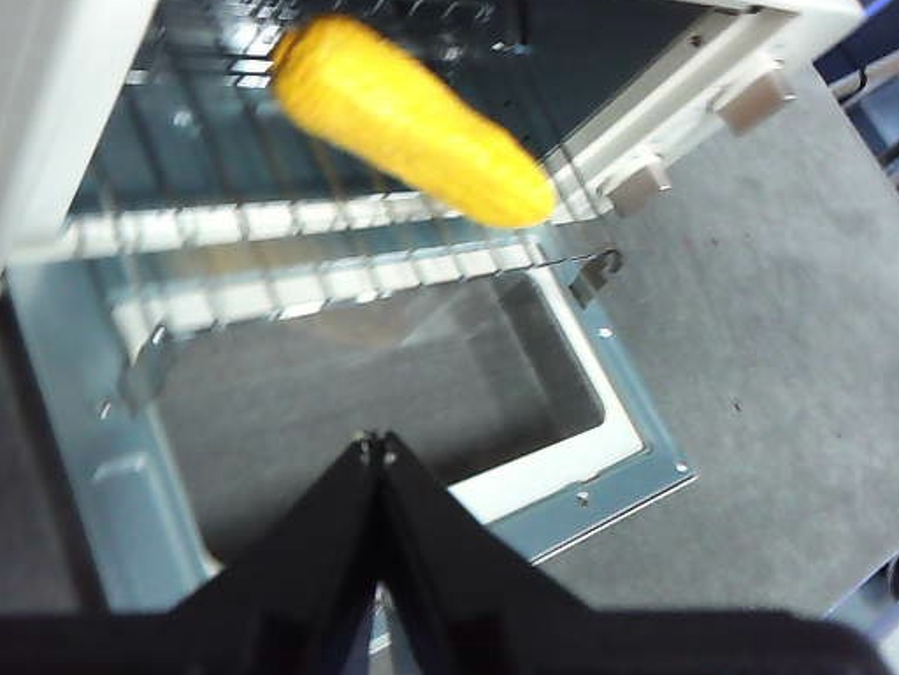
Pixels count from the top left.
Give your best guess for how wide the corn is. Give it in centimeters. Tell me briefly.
The real-world width of the corn is close to 4 centimetres.
